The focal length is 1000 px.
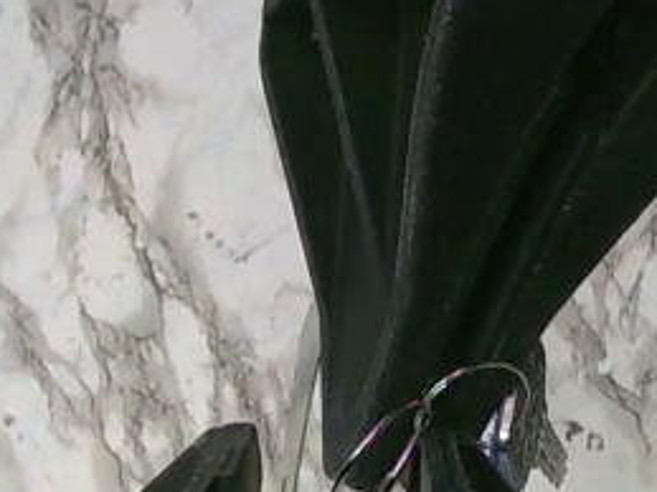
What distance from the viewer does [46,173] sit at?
1.950 feet

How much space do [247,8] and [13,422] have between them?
0.272 meters

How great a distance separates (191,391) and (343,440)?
0.394 meters

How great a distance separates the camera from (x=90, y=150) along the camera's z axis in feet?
1.916

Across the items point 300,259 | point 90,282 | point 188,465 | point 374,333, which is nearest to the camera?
point 188,465

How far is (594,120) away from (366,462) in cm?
6.3

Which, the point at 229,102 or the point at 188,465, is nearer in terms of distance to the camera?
the point at 188,465

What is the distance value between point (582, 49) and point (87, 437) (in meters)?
0.490

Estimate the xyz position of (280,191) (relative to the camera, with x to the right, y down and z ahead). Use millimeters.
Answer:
(-25, -28, 532)

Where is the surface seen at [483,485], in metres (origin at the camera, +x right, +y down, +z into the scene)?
(0.018, 0.028, 0.115)

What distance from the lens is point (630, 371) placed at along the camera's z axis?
1.482 ft

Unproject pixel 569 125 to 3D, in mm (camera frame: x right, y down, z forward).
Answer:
(31, -15, 127)

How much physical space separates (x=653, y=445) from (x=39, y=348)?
13.67 inches

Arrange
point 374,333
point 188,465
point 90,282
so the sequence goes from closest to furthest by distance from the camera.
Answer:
point 188,465, point 374,333, point 90,282

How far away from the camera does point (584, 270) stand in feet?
0.458

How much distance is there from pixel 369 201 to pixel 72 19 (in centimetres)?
49.2

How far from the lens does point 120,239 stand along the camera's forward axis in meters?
0.569

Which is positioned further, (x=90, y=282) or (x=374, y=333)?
(x=90, y=282)

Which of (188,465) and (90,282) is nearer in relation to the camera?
(188,465)

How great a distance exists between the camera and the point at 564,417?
461 millimetres

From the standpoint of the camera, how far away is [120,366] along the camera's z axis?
56.0 centimetres

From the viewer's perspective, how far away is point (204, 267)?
54.6 cm

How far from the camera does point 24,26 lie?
61.2 cm
